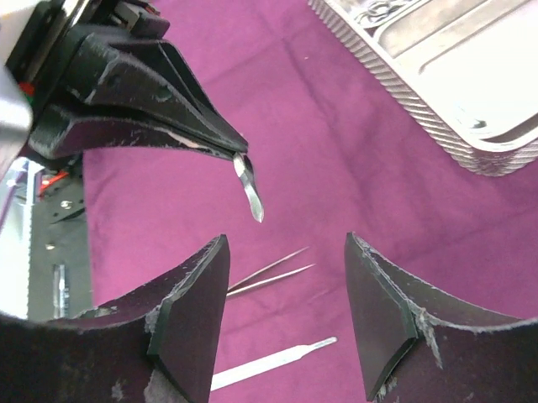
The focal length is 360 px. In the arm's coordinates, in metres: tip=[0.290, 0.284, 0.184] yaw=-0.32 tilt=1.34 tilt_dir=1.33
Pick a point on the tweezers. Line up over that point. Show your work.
Tweezers: pixel (238, 287)
Where the gripper would land: (352, 308)
Offset right in the picture ≈ -0.105 m
Offset up in the picture ≈ 0.024 m
Picture right, in the arm's axes = (cos(yaw), sin(yaw)) = (cos(-0.32), sin(-0.32)) = (0.949, -0.315)
Picture up, in the arm's axes = (-sin(yaw), cos(yaw)) = (0.315, 0.949)
Move = offset right × picture right + offset up × picture up = -0.105 × (0.949, -0.315) + 0.024 × (0.315, 0.949) = (-0.092, 0.056) m
New position = tip + move = (0.290, 0.284) + (-0.092, 0.056) = (0.198, 0.340) m
Length of the move = √((-0.092)² + 0.056²) = 0.108 m
Lined up already (within 0.02 m)? 0.108 ≥ 0.02, so no
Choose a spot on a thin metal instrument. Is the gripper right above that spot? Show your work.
Thin metal instrument: pixel (287, 356)
Where the gripper would land: (352, 308)
Offset right in the picture ≈ -0.056 m
Offset up in the picture ≈ -0.035 m
Picture right, in the arm's axes = (cos(yaw), sin(yaw)) = (cos(-0.32), sin(-0.32)) = (0.949, -0.315)
Picture up, in the arm's axes = (-sin(yaw), cos(yaw)) = (0.315, 0.949)
Move = offset right × picture right + offset up × picture up = -0.056 × (0.949, -0.315) + (-0.035) × (0.315, 0.949) = (-0.064, -0.016) m
New position = tip + move = (0.290, 0.284) + (-0.064, -0.016) = (0.226, 0.268) m
Length of the move = √((-0.064)² + (-0.016)²) = 0.066 m
Lined up (within 0.02 m)? 0.066 ≥ 0.02, so no
